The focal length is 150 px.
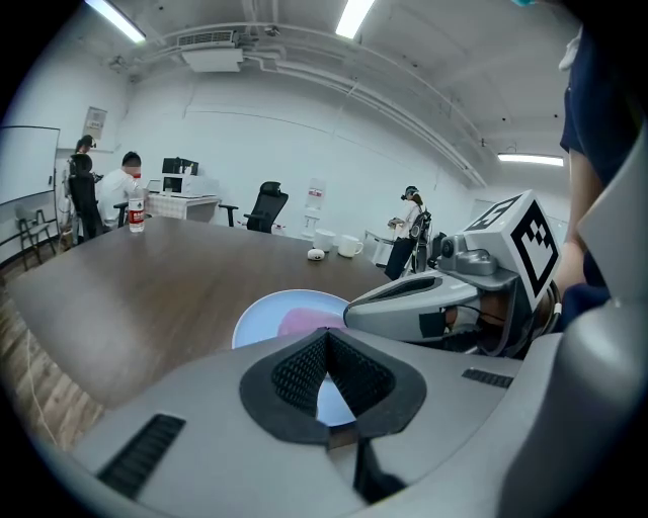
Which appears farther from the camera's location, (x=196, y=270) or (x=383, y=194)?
(x=383, y=194)

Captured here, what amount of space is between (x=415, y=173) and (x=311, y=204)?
256.8 cm

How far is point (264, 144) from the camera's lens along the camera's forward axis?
223.4 cm

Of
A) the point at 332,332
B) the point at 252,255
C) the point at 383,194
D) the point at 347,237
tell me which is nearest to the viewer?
the point at 332,332

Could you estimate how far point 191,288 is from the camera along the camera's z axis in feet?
0.874

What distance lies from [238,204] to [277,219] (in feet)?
2.496

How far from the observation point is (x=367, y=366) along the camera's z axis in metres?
0.068

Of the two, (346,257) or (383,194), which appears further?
(383,194)

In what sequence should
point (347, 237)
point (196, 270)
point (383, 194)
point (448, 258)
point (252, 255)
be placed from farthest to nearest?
point (383, 194) > point (347, 237) > point (252, 255) > point (196, 270) > point (448, 258)

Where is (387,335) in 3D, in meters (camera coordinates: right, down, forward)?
(0.042, 0.054, 0.093)

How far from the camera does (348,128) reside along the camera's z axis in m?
2.434

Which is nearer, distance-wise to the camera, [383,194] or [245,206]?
[245,206]

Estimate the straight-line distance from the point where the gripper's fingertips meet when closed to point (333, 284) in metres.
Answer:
0.360

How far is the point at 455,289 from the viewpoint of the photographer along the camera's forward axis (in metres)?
0.086

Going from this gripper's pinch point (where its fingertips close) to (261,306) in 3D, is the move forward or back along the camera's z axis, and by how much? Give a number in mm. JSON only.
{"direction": "forward", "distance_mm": 149}

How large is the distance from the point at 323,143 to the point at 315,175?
0.651 m

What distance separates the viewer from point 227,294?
29.2cm

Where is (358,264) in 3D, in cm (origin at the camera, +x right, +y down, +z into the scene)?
(16.2, 4.2, 71.0)

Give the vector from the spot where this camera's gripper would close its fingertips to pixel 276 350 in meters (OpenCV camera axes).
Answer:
(-0.033, -0.003, -0.038)

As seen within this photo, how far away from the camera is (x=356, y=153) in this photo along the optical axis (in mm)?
2604

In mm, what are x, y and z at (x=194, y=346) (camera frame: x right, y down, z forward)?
(-191, 135, 166)

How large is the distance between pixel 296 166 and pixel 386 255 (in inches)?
93.13

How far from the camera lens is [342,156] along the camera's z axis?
2.565 m

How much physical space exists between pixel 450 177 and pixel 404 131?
6.236ft

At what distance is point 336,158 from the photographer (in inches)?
100.43

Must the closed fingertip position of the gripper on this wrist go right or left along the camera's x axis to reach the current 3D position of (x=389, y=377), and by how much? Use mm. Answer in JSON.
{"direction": "right", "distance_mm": 21}

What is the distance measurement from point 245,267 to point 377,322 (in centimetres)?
41.7
